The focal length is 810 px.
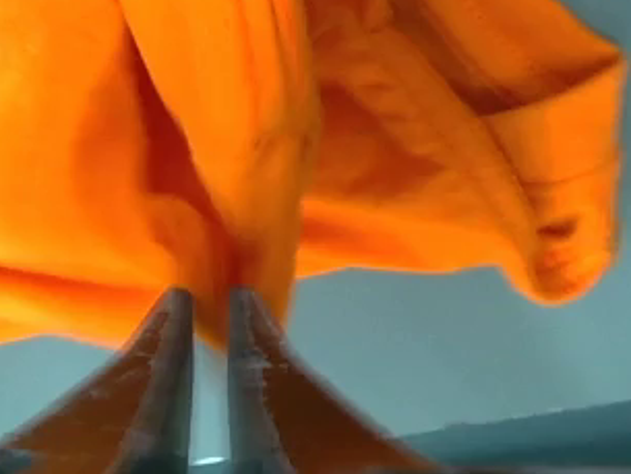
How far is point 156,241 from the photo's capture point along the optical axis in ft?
0.56

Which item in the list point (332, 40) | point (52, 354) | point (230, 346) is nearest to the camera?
point (230, 346)

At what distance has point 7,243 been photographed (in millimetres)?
193

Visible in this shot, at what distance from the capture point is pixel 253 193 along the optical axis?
150 mm

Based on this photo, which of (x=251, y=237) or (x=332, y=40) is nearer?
(x=251, y=237)

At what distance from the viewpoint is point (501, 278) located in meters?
0.21

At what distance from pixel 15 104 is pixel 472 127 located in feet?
0.34

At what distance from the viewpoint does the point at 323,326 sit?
233 mm

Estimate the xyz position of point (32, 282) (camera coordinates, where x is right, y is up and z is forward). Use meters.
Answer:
(-0.075, -0.012, 0.209)

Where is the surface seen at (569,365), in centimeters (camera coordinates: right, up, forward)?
(6.4, -3.2, 21.4)

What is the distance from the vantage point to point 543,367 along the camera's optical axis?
217mm

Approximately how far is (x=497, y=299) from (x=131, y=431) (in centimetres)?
14.4

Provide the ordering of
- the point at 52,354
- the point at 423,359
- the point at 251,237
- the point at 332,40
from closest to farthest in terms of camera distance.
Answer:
the point at 251,237 → the point at 332,40 → the point at 423,359 → the point at 52,354

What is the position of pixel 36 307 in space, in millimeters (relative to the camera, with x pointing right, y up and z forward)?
(-75, -19, 213)

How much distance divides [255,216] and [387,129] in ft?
0.13

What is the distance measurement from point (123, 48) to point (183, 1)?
37 mm

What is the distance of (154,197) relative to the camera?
17.8 centimetres

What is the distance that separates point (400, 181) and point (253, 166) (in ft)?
0.14

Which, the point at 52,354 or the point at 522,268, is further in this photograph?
the point at 52,354

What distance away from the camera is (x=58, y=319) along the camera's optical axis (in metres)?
0.21

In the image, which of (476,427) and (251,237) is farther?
(476,427)

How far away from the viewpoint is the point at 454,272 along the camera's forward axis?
21.1cm

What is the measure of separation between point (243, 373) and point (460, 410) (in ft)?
0.47
